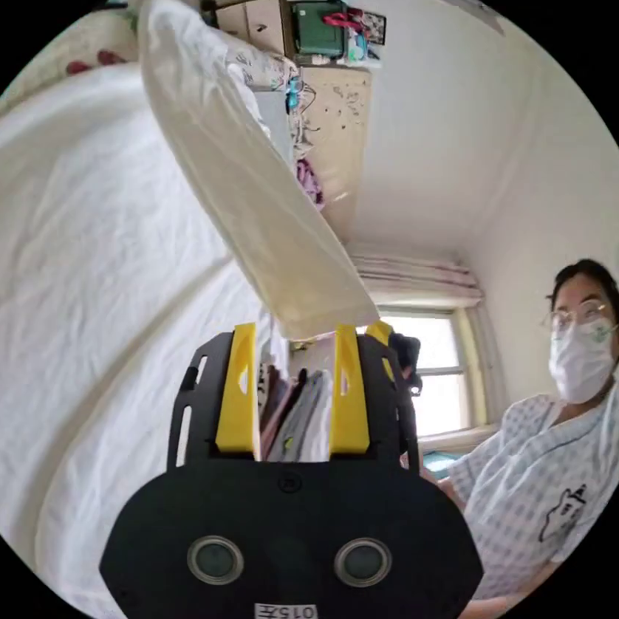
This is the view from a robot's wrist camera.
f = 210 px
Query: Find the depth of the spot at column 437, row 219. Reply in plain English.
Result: From where the picture was taken, the spot at column 437, row 219 is about 167.6 cm away.
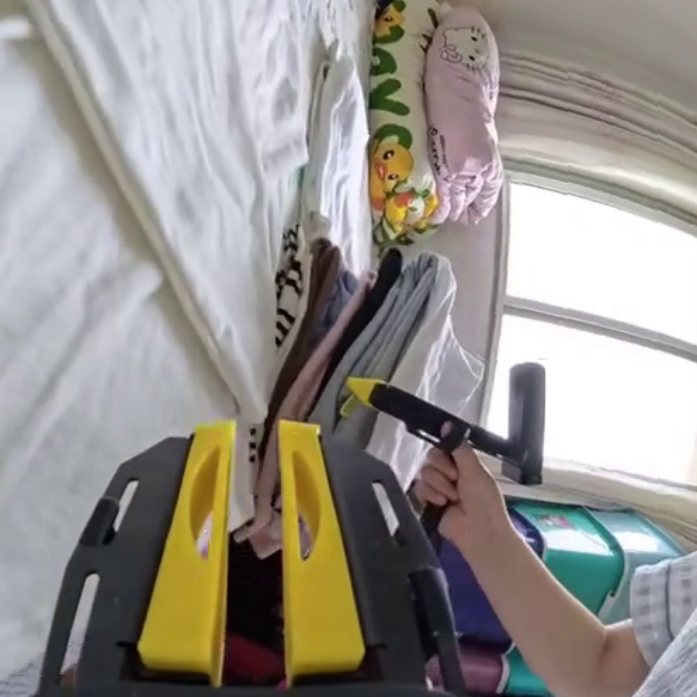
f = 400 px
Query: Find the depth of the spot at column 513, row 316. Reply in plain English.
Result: From where the picture was taken, the spot at column 513, row 316 is about 157.7 cm away.
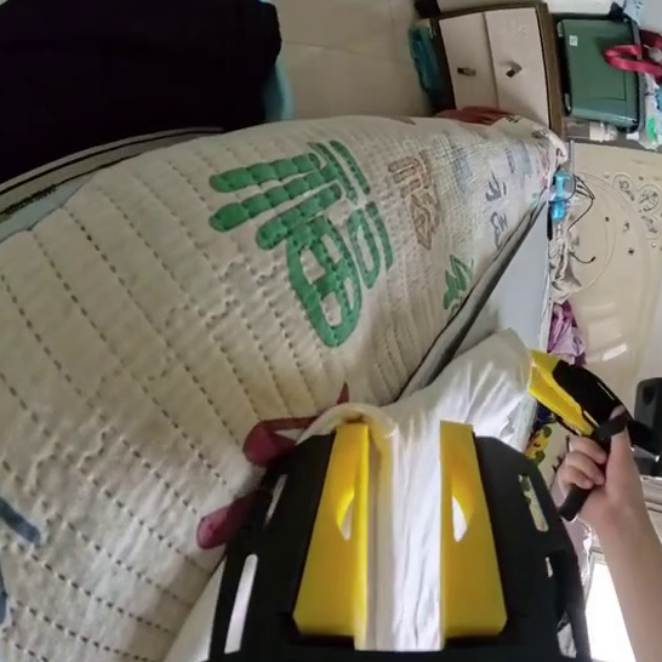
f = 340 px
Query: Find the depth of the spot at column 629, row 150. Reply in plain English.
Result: From where the picture was taken, the spot at column 629, row 150 is about 88.8 cm away.
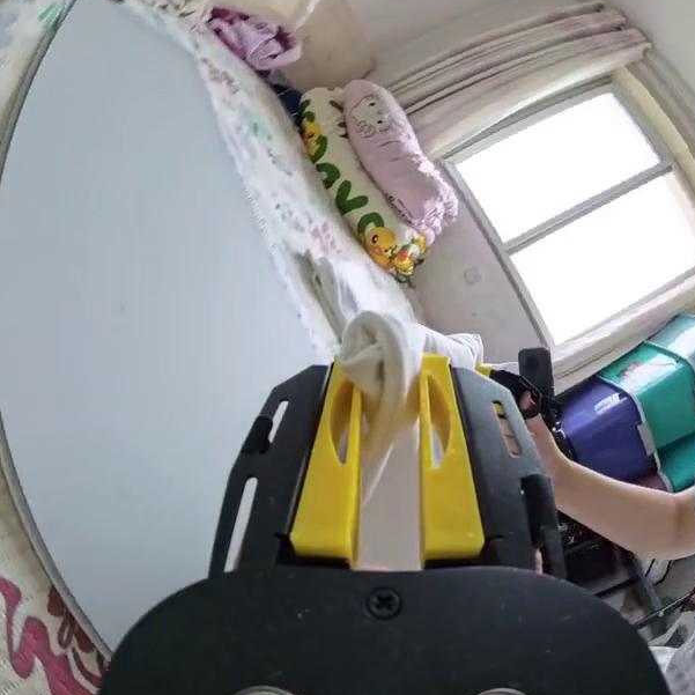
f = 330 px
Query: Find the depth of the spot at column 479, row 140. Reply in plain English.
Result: From where the picture was taken, the spot at column 479, row 140 is about 140.5 cm away.
